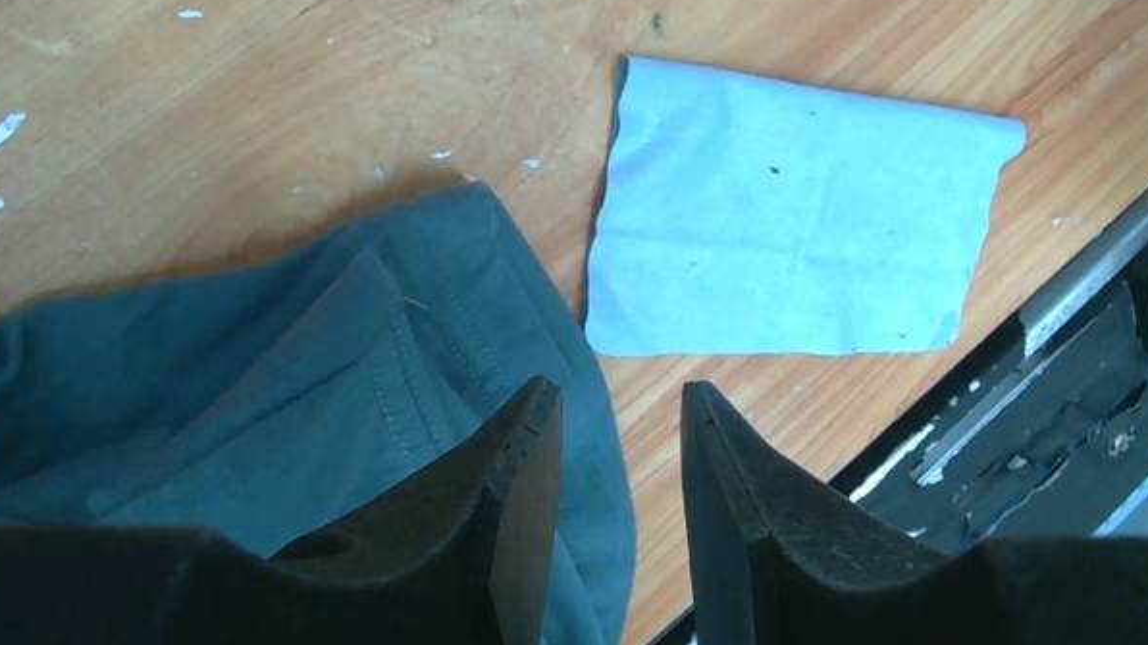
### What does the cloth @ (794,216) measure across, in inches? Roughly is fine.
3 in

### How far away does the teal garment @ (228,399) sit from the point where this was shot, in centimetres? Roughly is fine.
14 cm

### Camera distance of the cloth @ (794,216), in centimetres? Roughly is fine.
23 cm

